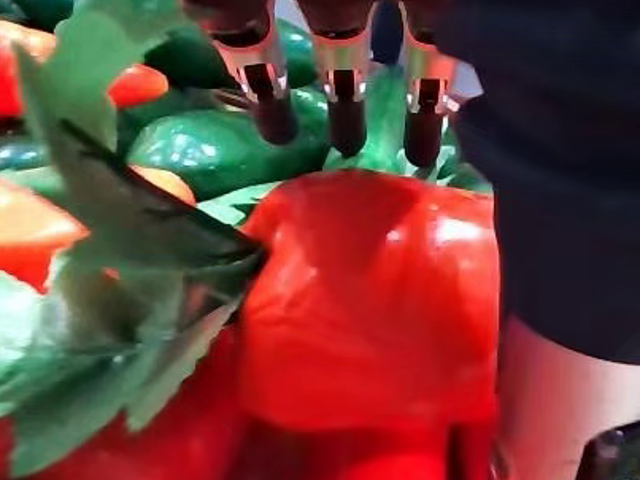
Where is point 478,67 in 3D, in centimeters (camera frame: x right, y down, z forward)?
(1.8, -2.0, 5.5)

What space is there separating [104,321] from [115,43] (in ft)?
0.160

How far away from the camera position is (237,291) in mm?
92

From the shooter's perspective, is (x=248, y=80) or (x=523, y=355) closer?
(x=523, y=355)

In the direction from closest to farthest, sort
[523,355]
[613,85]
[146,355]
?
[613,85] → [523,355] → [146,355]

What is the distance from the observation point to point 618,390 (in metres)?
0.059

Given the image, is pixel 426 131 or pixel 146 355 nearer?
pixel 146 355

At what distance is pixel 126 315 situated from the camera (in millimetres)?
92

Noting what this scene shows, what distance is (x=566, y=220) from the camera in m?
0.052

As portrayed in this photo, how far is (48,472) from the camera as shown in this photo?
0.085 meters

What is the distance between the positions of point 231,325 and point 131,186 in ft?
0.098

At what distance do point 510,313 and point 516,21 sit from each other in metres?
0.039

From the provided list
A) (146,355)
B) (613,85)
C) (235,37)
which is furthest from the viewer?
(235,37)

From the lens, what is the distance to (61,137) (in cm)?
8.1

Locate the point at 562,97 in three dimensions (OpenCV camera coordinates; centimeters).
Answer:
(2.5, -1.5, 4.8)

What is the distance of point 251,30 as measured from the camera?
125mm

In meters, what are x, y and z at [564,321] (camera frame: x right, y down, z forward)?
(0.032, 0.011, 0.059)

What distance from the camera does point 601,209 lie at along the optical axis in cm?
4.9

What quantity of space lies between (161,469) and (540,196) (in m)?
0.077

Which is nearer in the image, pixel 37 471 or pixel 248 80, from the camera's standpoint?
pixel 37 471

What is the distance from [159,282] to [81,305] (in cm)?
1.3

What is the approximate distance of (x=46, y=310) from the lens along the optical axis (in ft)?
0.300
